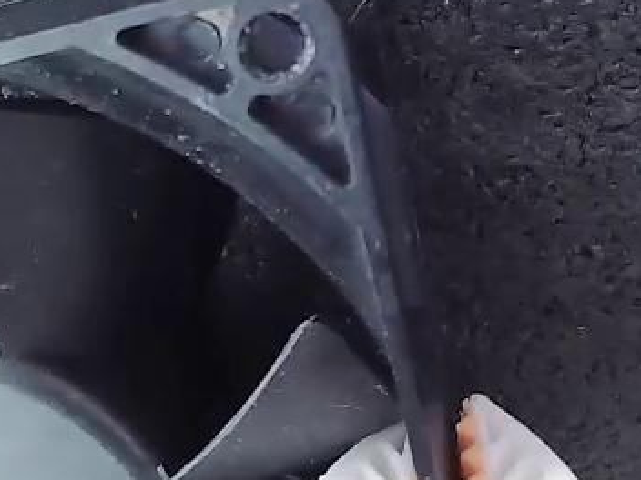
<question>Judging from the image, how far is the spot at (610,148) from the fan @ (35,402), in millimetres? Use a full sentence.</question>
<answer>The distance of the spot at (610,148) from the fan @ (35,402) is about 63 mm.</answer>
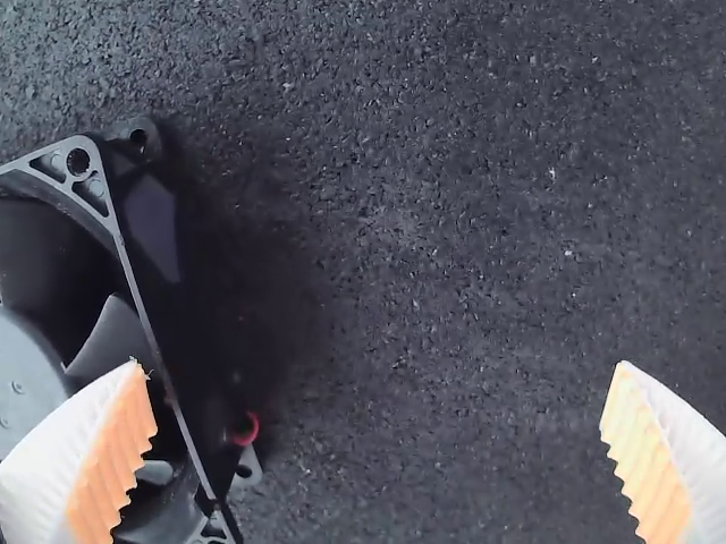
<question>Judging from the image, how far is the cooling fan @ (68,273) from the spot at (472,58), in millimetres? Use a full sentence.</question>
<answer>The distance of the cooling fan @ (68,273) from the spot at (472,58) is about 92 mm.</answer>
